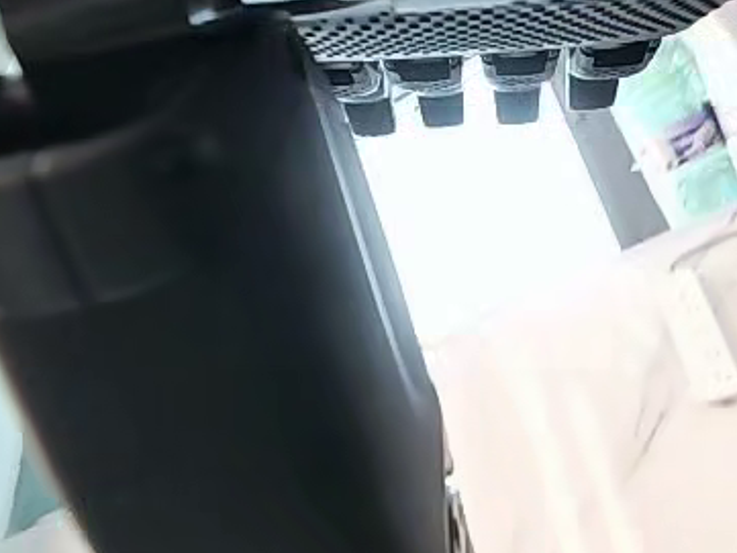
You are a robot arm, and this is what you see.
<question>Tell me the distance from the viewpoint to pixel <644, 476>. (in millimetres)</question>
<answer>About 922 mm</answer>
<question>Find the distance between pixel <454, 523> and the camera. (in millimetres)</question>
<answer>About 82 mm</answer>
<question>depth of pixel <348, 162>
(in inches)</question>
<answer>About 2.5 in</answer>
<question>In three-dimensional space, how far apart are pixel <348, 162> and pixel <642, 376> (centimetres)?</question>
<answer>About 103.8 cm</answer>
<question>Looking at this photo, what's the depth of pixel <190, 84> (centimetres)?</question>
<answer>About 4.9 cm</answer>
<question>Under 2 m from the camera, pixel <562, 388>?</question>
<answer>Yes</answer>
